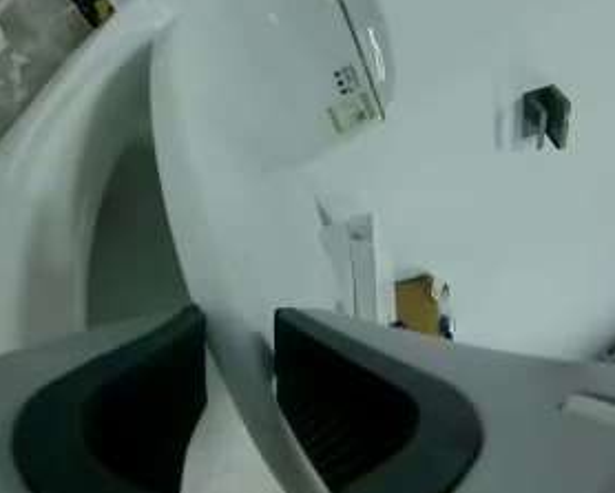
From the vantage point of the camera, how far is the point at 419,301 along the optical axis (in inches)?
65.38

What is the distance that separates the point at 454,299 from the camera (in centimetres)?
194.9

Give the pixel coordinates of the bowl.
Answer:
(14, 228)

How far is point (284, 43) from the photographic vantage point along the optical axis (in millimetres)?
426

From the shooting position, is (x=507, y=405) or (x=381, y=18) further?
(x=381, y=18)

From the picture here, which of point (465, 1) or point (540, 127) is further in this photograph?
point (540, 127)

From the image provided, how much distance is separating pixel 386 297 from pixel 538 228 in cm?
89.0

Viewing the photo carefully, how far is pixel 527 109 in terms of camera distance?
901mm

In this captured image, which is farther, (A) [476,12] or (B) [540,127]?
(B) [540,127]

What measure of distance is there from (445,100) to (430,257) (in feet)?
2.751

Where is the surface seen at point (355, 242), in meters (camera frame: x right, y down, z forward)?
(0.145, -0.012, 1.050)

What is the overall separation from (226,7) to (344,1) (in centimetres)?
17.2

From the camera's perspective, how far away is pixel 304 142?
0.570m

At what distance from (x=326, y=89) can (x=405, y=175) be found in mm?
703

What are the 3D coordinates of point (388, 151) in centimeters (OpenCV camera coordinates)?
(26.6, -29.5, 104.7)

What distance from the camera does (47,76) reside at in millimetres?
525

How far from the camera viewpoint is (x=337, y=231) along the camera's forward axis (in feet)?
3.627

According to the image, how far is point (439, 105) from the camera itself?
2.954 ft
